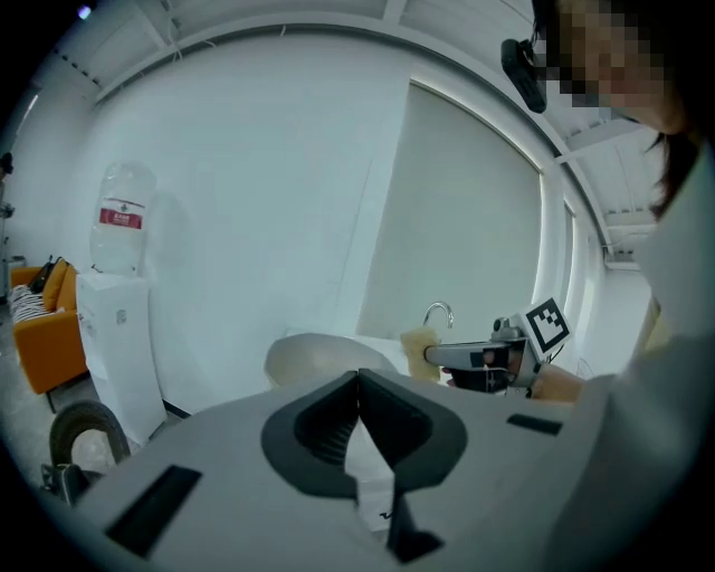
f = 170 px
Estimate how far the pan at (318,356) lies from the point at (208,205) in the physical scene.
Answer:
Approx. 0.747 m.
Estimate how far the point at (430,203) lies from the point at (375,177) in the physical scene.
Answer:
Approx. 0.370 m.
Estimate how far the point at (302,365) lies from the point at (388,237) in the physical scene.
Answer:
Approx. 0.657 m.
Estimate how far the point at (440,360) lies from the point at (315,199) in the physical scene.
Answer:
Approx. 0.647 m.
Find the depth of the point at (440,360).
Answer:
Approx. 0.202 m.
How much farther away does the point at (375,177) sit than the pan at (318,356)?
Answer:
Approx. 0.152 m.
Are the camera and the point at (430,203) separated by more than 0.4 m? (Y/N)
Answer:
Y.
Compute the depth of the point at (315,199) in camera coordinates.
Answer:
Approx. 0.598 m.
